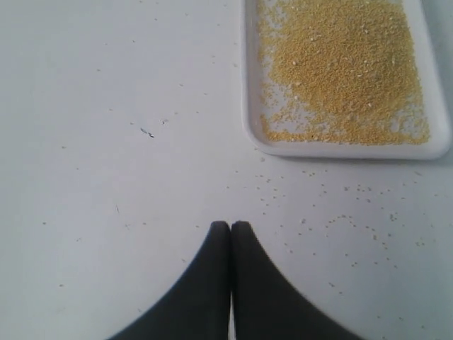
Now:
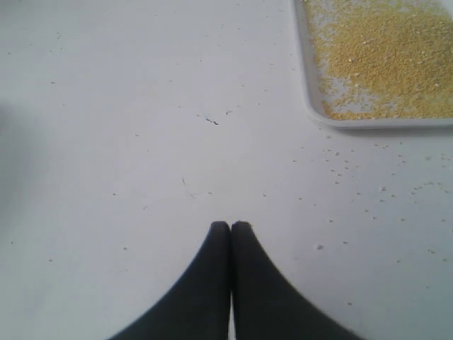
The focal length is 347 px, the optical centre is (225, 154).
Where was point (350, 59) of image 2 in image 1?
[294, 62]
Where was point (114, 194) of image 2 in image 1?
[42, 224]
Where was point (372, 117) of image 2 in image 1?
[305, 139]
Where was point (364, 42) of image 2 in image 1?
[311, 37]
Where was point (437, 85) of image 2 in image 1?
[369, 105]
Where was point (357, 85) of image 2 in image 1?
[296, 97]
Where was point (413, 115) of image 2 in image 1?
[341, 139]
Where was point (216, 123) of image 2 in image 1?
[151, 135]
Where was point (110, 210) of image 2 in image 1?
[40, 243]
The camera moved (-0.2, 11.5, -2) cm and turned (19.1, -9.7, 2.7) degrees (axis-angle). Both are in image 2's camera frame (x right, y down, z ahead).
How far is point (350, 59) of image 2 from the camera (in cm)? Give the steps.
Match in image 1: (294, 62)
Lens distortion: small
Corrected for the turn = (294, 62) rotated by (-19.1, 9.7, -2.7) degrees = (353, 174)
Shift in y = 174 − 59 = 115 px
Pixels from centre = 174 − 154 = 20 px
Depth = (focal length × move down − pixels from centre × move ahead) / shift = (347 × 11.5 − 20 × (-2)) / 115 = (3990.5 − (-40)) / 115 = 4030.5 / 115 = 35.0 cm
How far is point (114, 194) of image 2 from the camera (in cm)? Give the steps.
Match in image 1: (42, 224)
Lens distortion: small
Corrected for the turn = (42, 224) rotated by (-19.1, 9.7, -2.7) degrees = (100, 356)
Shift in y = 356 − 194 = 162 px
Pixels from centre = 356 − 154 = 202 px
Depth = (focal length × move down − pixels from centre × move ahead) / shift = (347 × 11.5 − 202 × (-2)) / 162 = (3990.5 − (-404)) / 162 = 4394.5 / 162 = 27.1 cm
